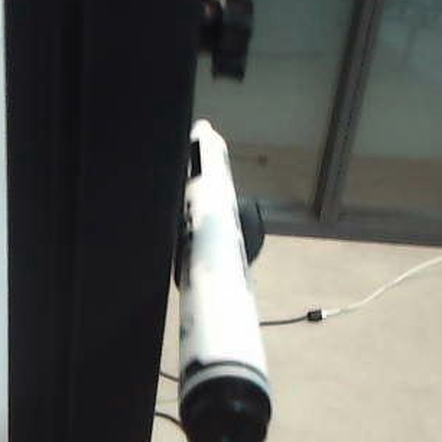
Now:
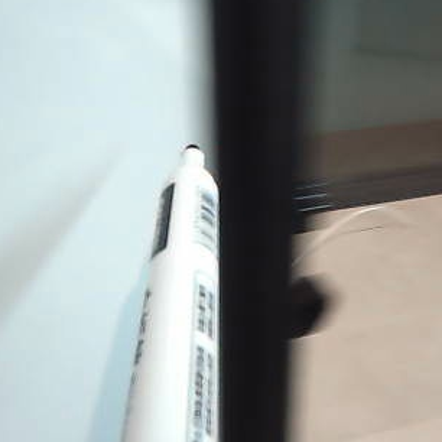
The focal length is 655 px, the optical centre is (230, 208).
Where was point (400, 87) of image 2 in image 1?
out of view
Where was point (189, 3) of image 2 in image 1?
out of view
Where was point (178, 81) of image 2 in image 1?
out of view
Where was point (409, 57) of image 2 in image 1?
out of view
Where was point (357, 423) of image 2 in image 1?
out of view
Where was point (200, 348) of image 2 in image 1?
moved
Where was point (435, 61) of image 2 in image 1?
out of view
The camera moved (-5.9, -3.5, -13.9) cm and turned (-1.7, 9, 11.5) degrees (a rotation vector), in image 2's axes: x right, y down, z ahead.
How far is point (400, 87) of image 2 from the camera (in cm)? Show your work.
Match in image 1: out of view, so can't triangulate
Depth ≈ 209.3 cm
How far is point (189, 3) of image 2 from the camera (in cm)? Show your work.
Match in image 1: out of view, so can't triangulate
Depth ≈ 21.5 cm
